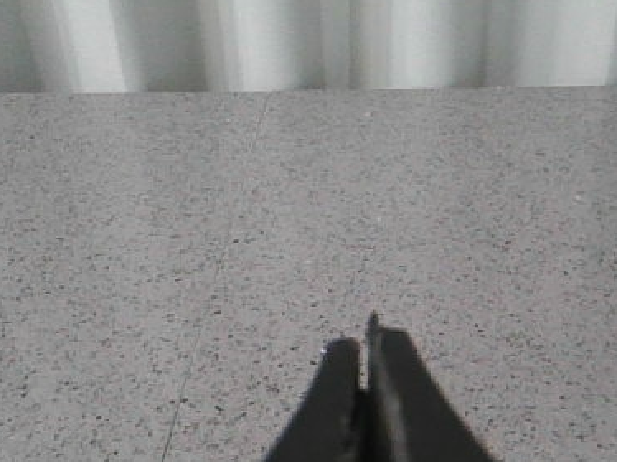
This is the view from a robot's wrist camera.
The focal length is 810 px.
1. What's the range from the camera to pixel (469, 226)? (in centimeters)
48.4 centimeters.
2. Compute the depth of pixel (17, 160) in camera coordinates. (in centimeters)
58.1 centimeters.
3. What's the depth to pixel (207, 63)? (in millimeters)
695 millimeters.
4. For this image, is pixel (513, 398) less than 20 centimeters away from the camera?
No.
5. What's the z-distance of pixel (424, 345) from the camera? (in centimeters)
40.4 centimeters.
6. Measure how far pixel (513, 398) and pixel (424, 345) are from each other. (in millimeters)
52 millimeters.
